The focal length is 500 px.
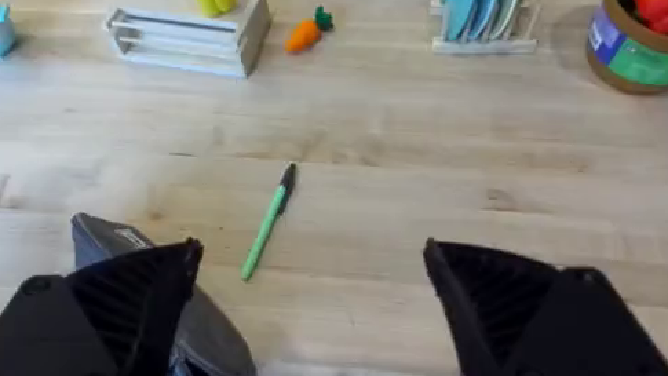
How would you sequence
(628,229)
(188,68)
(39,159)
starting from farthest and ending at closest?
(188,68) → (39,159) → (628,229)

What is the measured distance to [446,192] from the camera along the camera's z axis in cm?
57.3

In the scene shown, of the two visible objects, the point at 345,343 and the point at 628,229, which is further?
the point at 628,229

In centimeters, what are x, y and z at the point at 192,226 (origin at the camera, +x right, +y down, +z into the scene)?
(-16.1, 4.4, 56.3)

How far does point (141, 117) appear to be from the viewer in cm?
63.8

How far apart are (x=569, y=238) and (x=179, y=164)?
0.445m

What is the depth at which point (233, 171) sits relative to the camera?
0.596 metres

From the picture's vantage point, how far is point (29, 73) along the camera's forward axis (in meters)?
0.683

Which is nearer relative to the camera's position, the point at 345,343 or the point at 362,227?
the point at 345,343

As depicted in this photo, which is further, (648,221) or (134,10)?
(134,10)

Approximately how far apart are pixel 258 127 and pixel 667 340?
484 millimetres

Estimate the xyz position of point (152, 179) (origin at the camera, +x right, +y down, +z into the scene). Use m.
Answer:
(-0.218, -0.010, 0.594)

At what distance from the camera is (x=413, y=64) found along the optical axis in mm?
664

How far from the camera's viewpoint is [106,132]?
0.630 m

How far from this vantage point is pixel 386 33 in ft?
2.269

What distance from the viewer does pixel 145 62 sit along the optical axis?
0.679m

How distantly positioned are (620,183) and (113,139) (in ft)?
1.956

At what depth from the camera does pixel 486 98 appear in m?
0.632

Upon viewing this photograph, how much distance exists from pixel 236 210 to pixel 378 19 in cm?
33.7

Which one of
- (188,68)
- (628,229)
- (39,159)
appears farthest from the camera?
(188,68)

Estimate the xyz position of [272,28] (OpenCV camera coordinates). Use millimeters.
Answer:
(-87, -222, 705)

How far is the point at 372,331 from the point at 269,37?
1.377 ft

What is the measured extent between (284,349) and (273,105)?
0.303m
